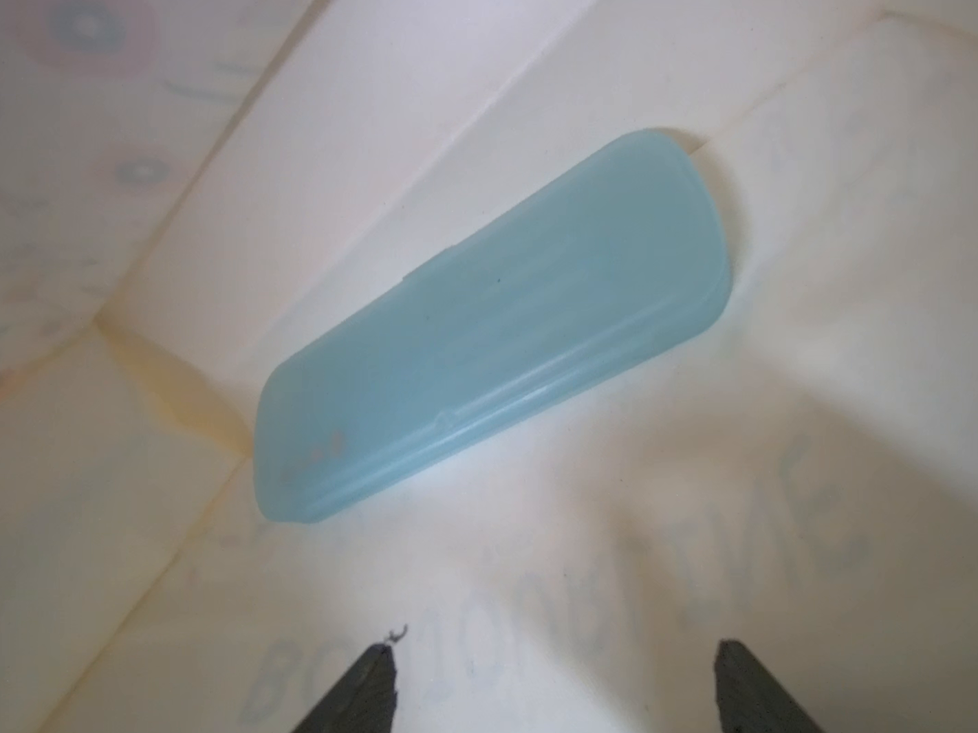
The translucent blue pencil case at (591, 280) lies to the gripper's right.
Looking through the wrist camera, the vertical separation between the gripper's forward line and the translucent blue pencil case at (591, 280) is 5.0 centimetres up.
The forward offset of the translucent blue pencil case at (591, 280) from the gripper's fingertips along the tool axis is 10.9 centimetres.
